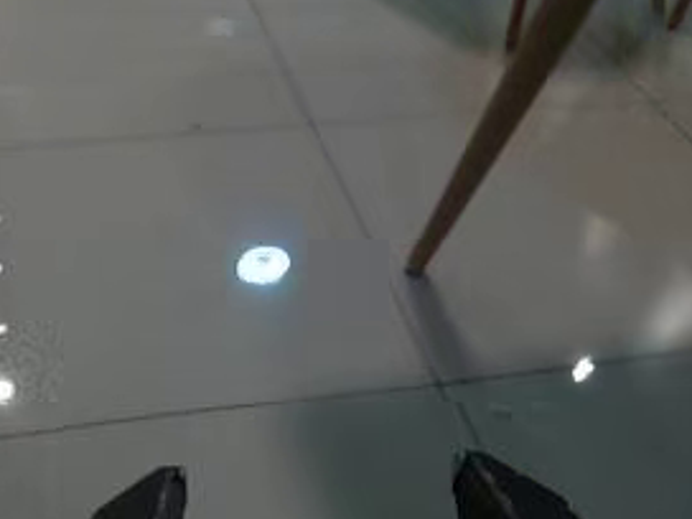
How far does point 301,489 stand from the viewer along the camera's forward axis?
0.905m

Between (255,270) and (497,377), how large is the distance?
28.1cm

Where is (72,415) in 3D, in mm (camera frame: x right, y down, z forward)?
(-253, 145, 937)

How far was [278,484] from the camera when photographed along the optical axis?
35.61 inches

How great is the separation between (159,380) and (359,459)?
0.680 ft

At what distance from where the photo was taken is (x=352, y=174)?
1.298 m

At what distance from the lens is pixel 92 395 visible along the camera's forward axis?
37.69 inches

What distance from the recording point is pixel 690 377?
1.085m

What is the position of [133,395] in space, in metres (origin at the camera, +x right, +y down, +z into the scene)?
(-0.201, 0.129, 0.964)

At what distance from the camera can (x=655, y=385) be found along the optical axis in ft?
3.513

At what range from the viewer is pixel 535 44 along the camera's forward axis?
998 mm

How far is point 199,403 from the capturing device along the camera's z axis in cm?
96.9

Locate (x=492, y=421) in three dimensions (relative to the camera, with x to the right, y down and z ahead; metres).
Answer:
(0.138, 0.155, 1.001)

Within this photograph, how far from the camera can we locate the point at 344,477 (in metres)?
0.922
